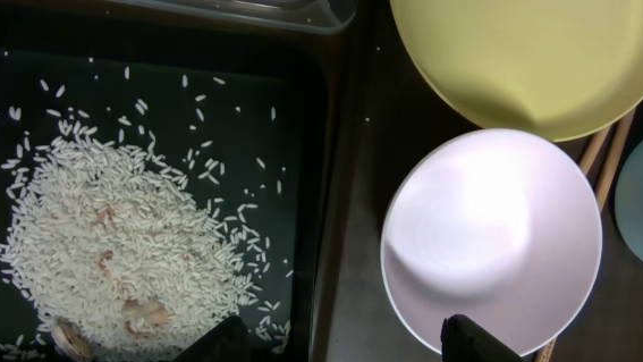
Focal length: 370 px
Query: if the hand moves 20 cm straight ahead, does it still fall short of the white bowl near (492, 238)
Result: No
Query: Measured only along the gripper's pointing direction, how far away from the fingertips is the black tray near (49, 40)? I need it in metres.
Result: ~0.131 m
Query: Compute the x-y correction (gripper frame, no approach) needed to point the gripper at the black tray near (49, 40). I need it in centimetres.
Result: 14.8 cm left, 6.6 cm up
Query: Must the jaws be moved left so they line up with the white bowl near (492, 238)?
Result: No
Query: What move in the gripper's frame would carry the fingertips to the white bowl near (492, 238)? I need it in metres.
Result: 0.095 m right, 0.048 m down, 0.128 m forward
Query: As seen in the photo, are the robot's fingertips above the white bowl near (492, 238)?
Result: No
